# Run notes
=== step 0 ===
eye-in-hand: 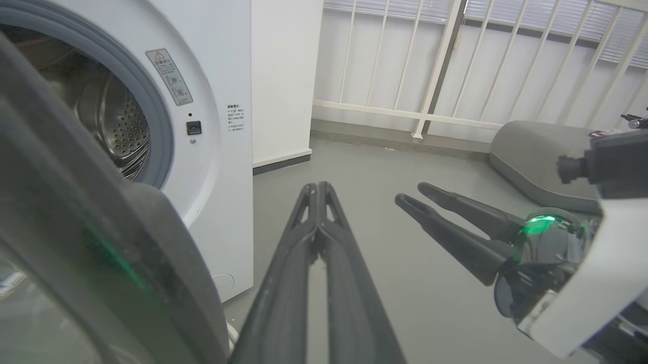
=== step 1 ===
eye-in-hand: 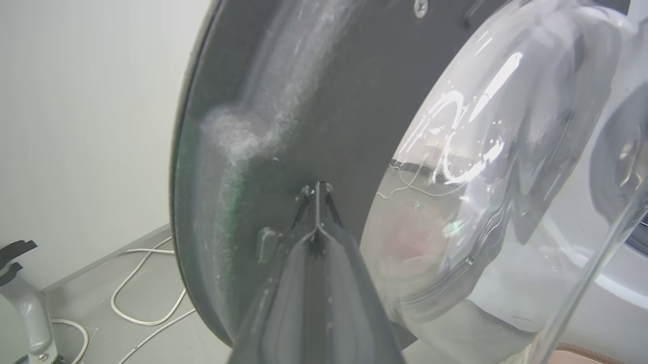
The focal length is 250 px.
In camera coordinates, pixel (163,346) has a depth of 0.52 m.
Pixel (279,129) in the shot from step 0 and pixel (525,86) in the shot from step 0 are 1.60 m apart.
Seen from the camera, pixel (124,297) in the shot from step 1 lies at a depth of 0.61 m.
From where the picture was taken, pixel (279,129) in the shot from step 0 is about 1.20 m away.
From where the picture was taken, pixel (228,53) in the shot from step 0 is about 0.37 m away.
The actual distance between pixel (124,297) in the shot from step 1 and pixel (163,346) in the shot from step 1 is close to 0.19 m.
